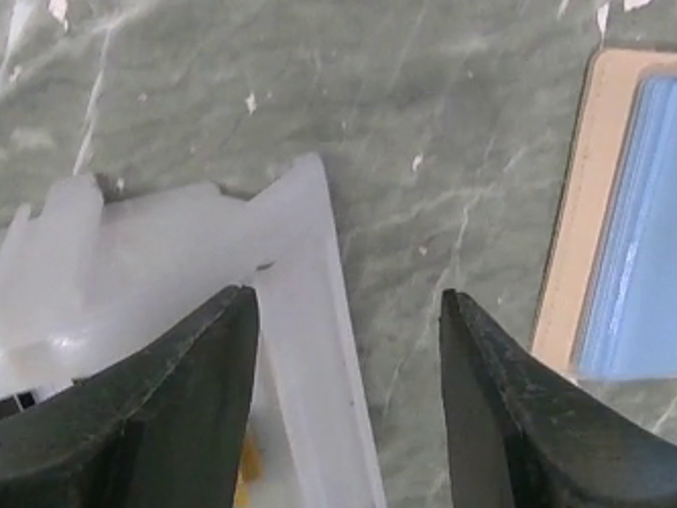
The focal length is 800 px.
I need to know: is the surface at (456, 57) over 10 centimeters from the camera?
Yes
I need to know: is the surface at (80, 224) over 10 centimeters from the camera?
Yes
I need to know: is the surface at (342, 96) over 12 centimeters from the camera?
Yes
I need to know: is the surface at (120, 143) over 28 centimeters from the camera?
No
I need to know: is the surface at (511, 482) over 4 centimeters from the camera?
Yes
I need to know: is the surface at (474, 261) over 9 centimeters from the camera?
Yes
